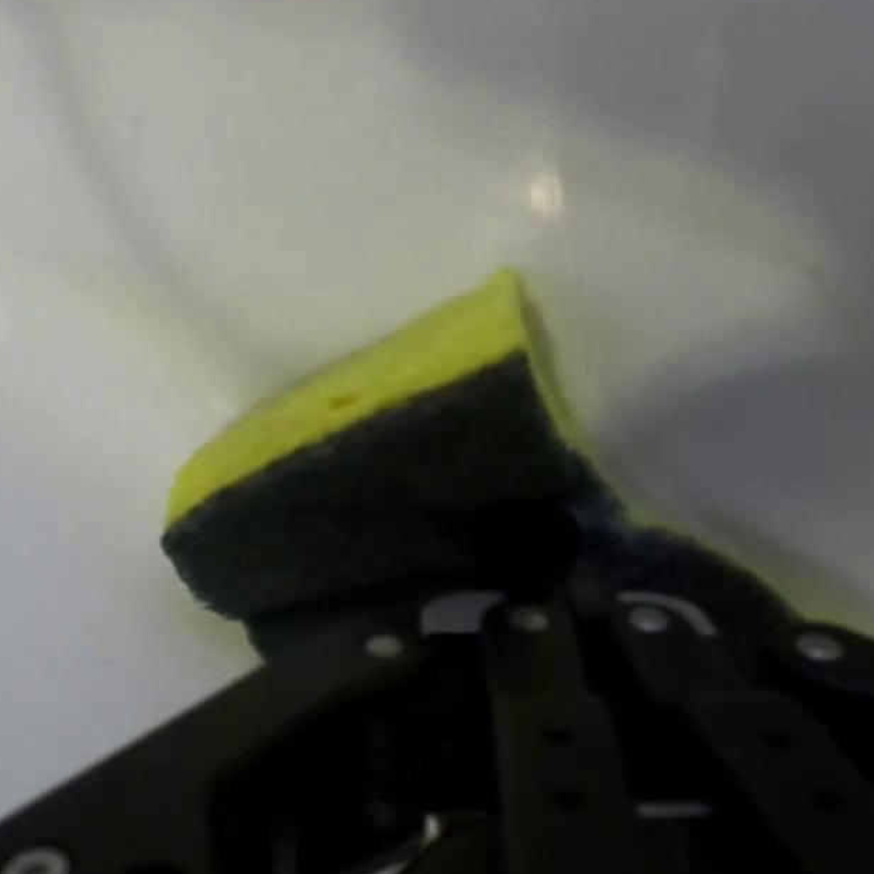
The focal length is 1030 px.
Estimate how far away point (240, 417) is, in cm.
18.1
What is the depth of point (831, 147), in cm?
12.2
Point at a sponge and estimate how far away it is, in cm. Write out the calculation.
Position in the image: (362, 488)
Endpoints: (323, 370), (412, 577)
Apparent span = sqrt((412 - 323)^2 + (577 - 370)^2) = 225 px
Physical span: about 3.6 cm
Depth = focal length * physical span / apparent span = 1030 * 3.6 / 225 = 16.5 cm
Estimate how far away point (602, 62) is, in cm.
12.6
